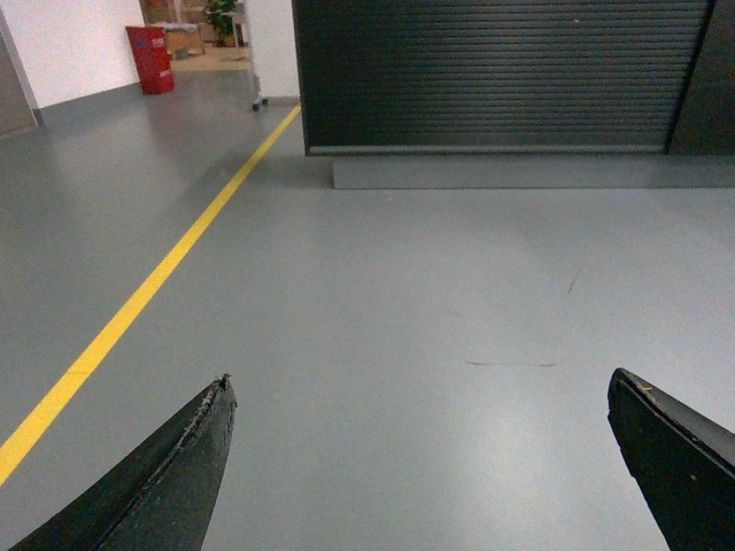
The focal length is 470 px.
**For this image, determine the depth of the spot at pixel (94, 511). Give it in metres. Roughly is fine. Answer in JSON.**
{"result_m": 0.07}

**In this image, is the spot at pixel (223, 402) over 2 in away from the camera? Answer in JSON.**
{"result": true}

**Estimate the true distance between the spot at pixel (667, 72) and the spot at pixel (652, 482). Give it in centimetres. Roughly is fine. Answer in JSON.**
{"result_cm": 196}

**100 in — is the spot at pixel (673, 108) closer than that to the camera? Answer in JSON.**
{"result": true}

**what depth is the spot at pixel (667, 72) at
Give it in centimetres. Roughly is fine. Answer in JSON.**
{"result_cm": 160}

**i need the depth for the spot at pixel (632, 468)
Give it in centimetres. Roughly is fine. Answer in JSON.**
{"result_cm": 9}

